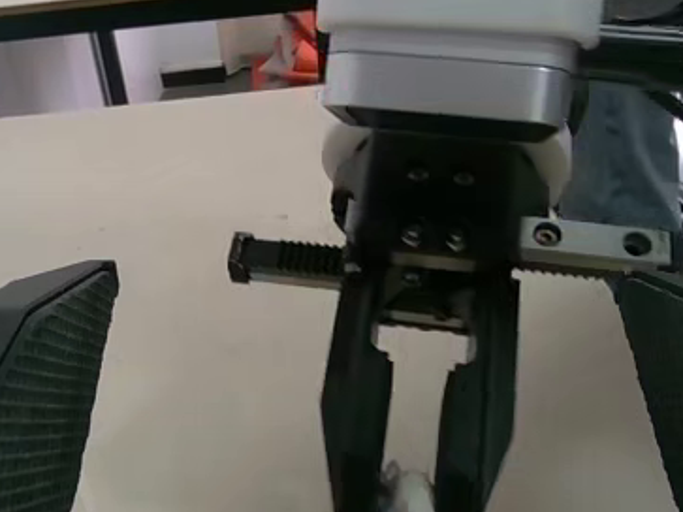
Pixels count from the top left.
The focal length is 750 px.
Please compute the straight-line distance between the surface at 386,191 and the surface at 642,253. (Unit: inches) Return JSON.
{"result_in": 2.2}
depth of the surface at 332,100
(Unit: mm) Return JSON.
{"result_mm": 144}
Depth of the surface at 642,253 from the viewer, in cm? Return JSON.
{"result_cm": 16.0}
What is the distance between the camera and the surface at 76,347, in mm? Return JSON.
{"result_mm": 86}
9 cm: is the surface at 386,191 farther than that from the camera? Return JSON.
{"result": true}
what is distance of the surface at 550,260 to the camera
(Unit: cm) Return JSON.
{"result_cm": 16.3}
